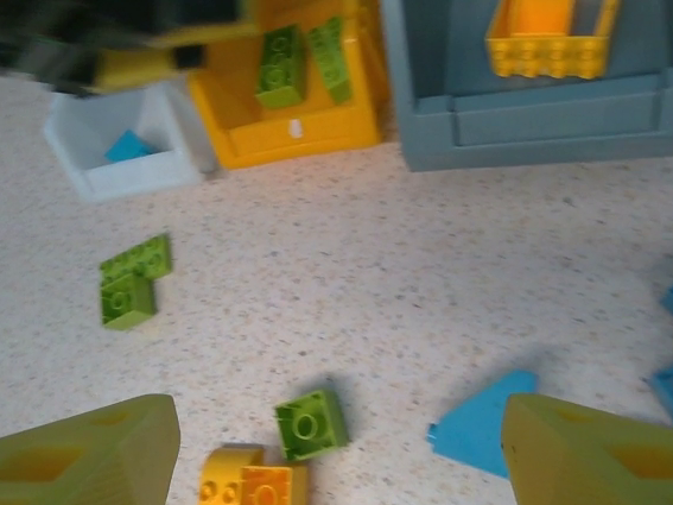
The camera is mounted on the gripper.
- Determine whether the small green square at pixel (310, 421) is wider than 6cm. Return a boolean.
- false
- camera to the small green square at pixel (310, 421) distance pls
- 26.1cm
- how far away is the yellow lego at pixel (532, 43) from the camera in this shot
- 26.9cm
